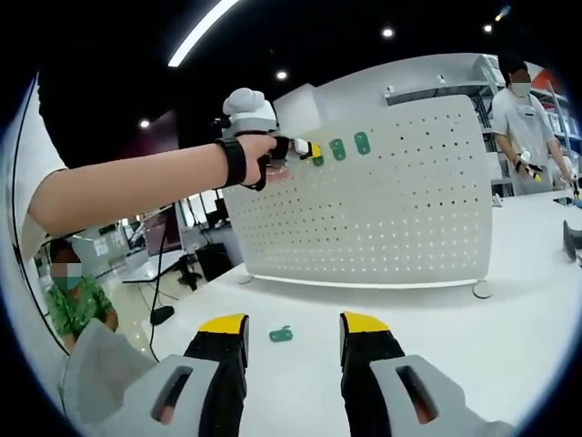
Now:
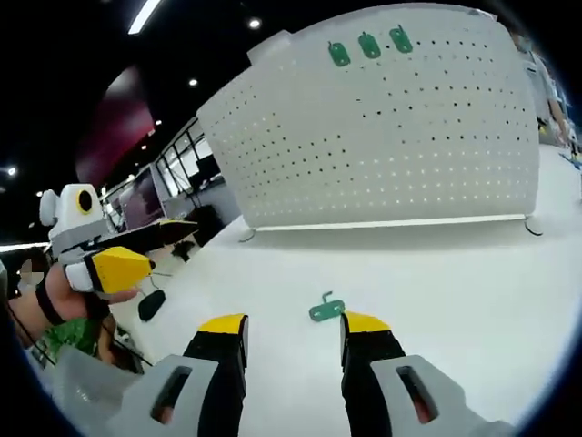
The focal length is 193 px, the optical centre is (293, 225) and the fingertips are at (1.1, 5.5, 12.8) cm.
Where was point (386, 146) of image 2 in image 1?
[367, 225]
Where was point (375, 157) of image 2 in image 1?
[358, 234]
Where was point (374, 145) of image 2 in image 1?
[358, 224]
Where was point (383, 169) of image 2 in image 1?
[364, 244]
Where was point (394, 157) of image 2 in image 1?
[372, 235]
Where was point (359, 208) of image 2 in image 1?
[343, 272]
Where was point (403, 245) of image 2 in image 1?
[368, 302]
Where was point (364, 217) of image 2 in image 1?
[346, 279]
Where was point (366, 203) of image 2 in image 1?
[349, 269]
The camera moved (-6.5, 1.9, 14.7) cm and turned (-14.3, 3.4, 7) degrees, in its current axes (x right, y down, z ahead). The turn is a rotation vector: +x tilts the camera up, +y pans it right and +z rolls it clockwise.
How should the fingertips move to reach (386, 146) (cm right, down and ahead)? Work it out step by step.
In image 1: (367, 225)
Lens distortion: too large to triangulate
Depth by eye ≈ 25.8 cm
Right of the camera ≈ 14.6 cm
Down from the camera ≈ -12.4 cm
From the fingertips = (right, down, depth) − fingertips = (14.6, -12.4, 25.8) − (1.1, 5.5, 12.8) = (13.5, -17.9, 13.0) cm
If I closed now, would that point be between the fingertips? no
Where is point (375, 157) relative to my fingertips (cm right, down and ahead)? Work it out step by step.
In image 1: (358, 234)
Lens distortion: too large to triangulate
Depth by eye ≈ 27.9 cm
Right of the camera ≈ 13.2 cm
Down from the camera ≈ -11.1 cm
From the fingertips = (right, down, depth) − fingertips = (13.2, -11.1, 27.9) − (1.1, 5.5, 12.8) = (12.1, -16.6, 15.1) cm
If I closed now, would that point be between the fingertips? no
